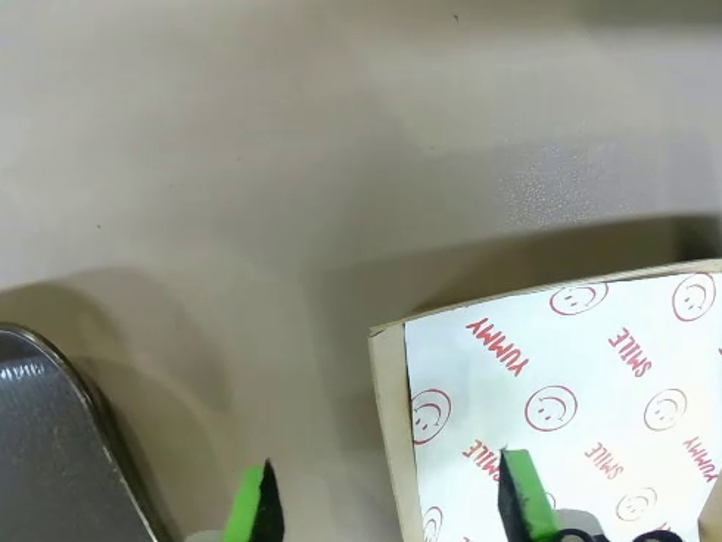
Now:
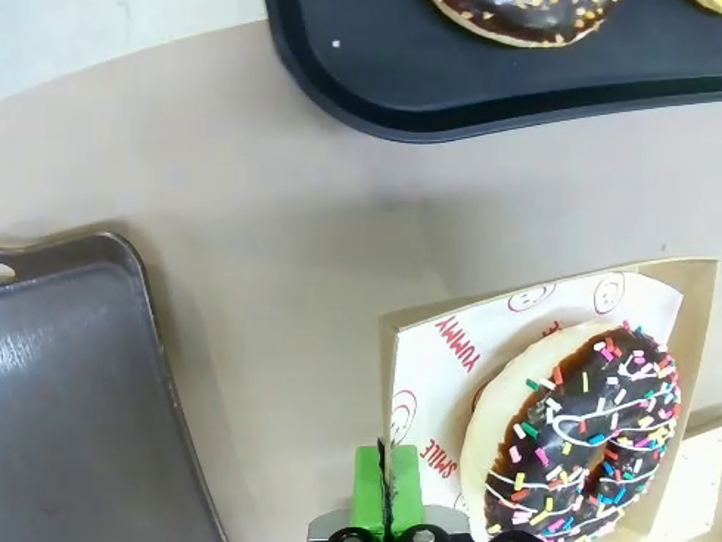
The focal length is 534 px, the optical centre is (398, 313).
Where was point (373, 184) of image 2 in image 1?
[540, 224]
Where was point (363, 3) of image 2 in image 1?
out of view
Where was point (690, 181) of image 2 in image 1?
out of view
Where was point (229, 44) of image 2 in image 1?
out of view
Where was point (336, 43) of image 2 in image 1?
out of view
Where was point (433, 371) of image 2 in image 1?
moved
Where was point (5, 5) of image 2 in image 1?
out of view
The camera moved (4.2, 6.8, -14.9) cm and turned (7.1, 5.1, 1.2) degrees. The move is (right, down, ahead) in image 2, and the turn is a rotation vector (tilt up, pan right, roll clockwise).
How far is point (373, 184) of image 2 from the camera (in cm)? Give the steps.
Same point in image 1: (540, 224)
Lens distortion: small
Without the rotation = (540, 224) rotated by (-7.1, -5.1, -1.2) degrees = (487, 290)
Disparity in x = 487 - 373 = 114 px
Pixels from centre = 487 - 398 = 89 px
Depth = (focal length * move right - pixels from centre * move ahead) / disparity = (534 * 4.2 - 89 * (-14.9)) / 114 = (2242.8 - (-1326.1)) / 114 = 3568.9 / 114 = 31.3 cm
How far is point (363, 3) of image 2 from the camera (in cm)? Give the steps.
Same point in image 1: out of view, so can't triangulate
Estimated depth: about 27.7 cm
